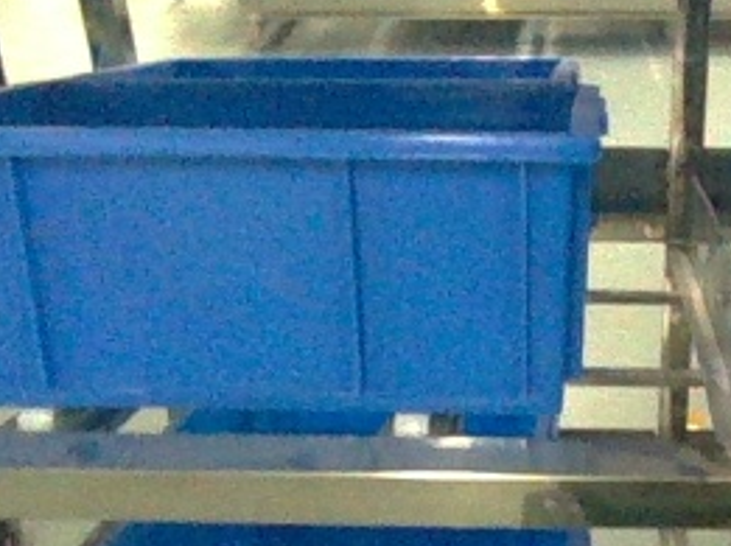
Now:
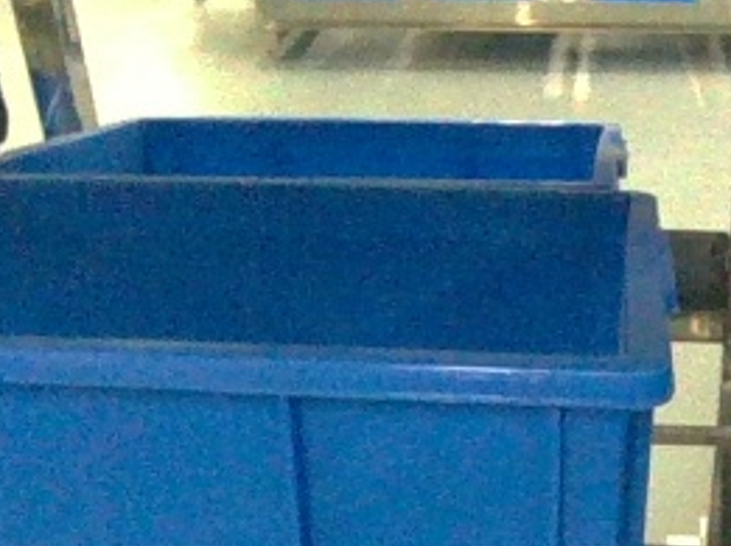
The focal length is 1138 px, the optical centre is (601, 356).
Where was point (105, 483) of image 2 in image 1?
[222, 228]
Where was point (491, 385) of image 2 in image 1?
[482, 147]
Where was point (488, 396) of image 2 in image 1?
[480, 154]
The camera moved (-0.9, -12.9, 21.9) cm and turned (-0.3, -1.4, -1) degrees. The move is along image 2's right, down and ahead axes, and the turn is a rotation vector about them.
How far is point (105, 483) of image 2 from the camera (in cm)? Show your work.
Match in image 1: (222, 228)
Lens distortion: small
Corrected for the turn = (222, 228) rotated by (0.3, 1.4, 1) degrees = (255, 217)
Parallax in y = 217 - 483 = -266 px
Pixels from centre = 217 - 356 = -139 px
Depth = (focal length · move down - pixels from centre · move ahead) / parallax = (1138 · (-12.9) - (-139) · 21.9) / (-266) = (-14680.2 - (-3044.1)) / (-266) = -11636.1 / (-266) = 43.7 cm
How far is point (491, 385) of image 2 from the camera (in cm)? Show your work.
Match in image 1: (482, 147)
Lens distortion: small
Corrected for the turn = (482, 147) rotated by (0.3, 1.4, 1) degrees = (514, 140)
Parallax in y = 140 - 385 = -245 px
Pixels from centre = 140 - 356 = -216 px
Depth = (focal length · move down - pixels from centre · move ahead) / parallax = (1138 · (-12.9) - (-216) · 21.9) / (-245) = (-14680.2 - (-4730.4)) / (-245) = -9949.8 / (-245) = 40.6 cm
